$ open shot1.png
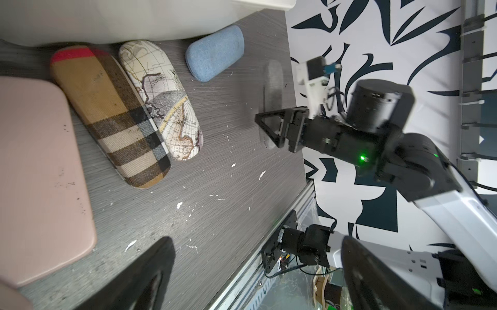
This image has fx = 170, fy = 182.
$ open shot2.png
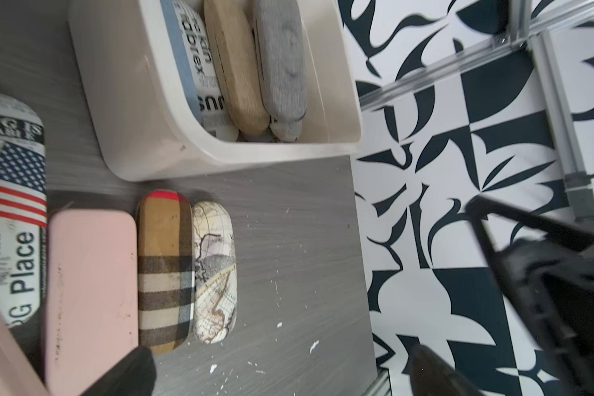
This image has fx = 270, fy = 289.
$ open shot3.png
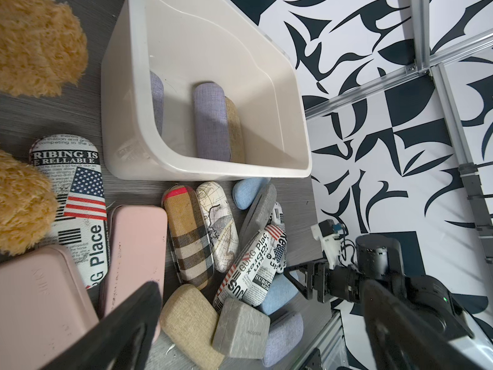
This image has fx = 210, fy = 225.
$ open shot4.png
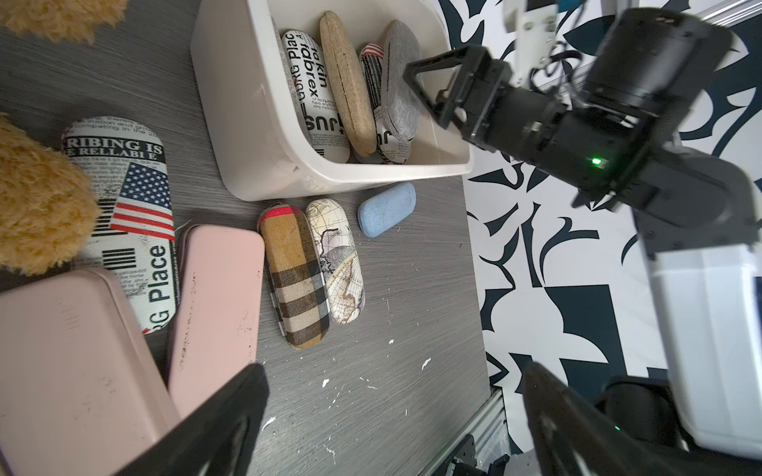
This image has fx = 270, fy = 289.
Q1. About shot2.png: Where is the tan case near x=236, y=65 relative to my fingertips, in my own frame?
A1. Left: 0.041 m, up: 0.091 m, forward: 0.255 m.

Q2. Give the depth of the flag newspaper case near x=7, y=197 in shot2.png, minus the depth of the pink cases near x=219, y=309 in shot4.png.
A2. -0.052 m.

